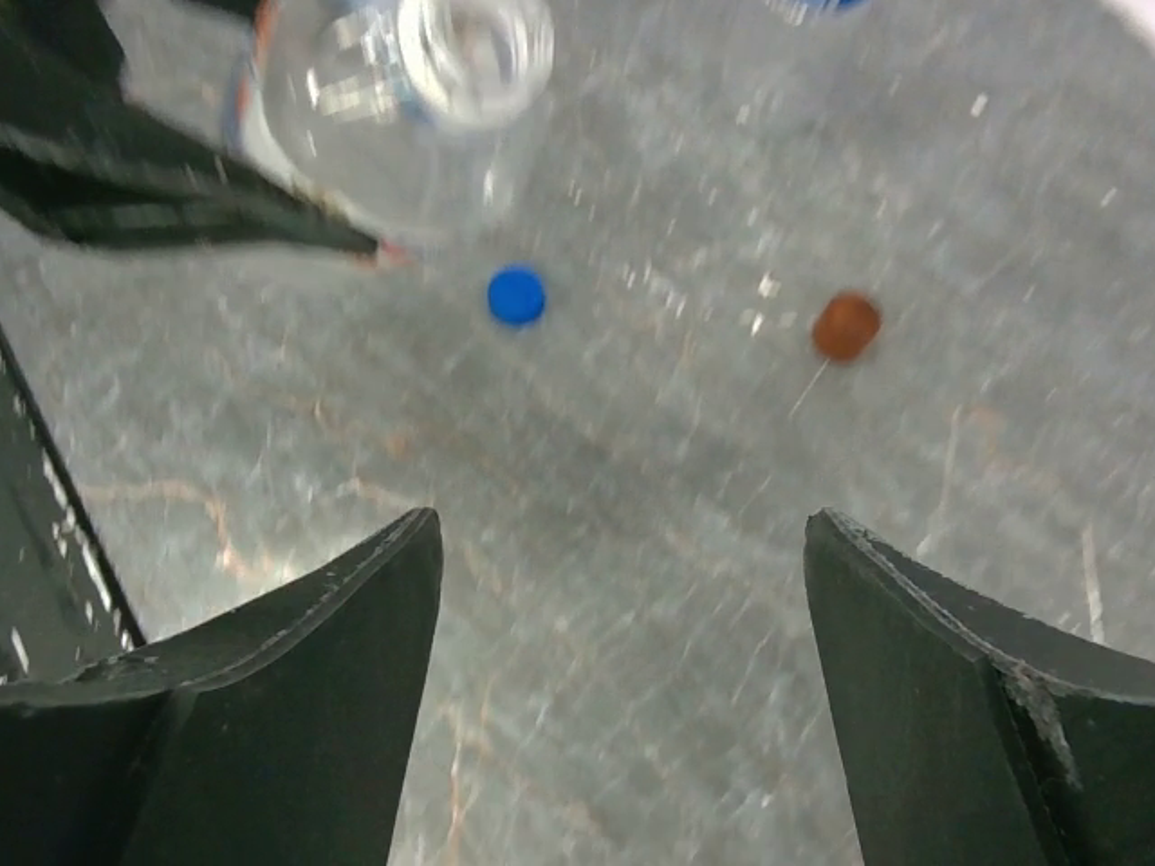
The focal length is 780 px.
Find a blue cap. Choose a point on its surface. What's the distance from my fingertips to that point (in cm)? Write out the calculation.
Where the fingertips would meet: at (623, 523), depth ~ 15.0 cm
Blue cap: at (515, 289), depth ~ 40.3 cm
Forward = object depth - fingertip depth = 40.3 - 15.0 = 25.3 cm
Right of the fingertips ~ -5.8 cm
Down from the fingertips ~ -9.2 cm
Straight-line distance = sqrt(forward**2 + right**2 + down**2) = sqrt(25.3**2 + (-5.8)**2 + (-9.2)**2) = 27.5 cm
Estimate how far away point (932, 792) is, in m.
0.09
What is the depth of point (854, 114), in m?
0.48
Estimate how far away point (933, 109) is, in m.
0.49
